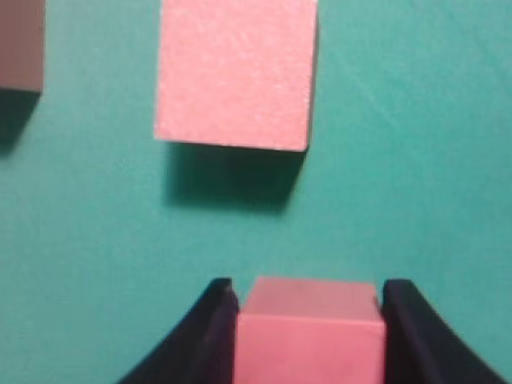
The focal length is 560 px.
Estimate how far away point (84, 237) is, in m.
0.141
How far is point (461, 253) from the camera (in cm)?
14.2
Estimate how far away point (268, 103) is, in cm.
11.2
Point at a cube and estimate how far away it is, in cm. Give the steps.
Pixel: (308, 370)
Opposite edges: (235, 362), (384, 370)
Span in pixels = √((384 - 235)² + (370 - 362)²) = 149 px
Physical span ≈ 2.7 cm
Depth = focal length · physical span / span in pixels = 560 · 2.7 / 149 = 10.1 cm
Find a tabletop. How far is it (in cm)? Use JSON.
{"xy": [493, 130], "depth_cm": 14.1}
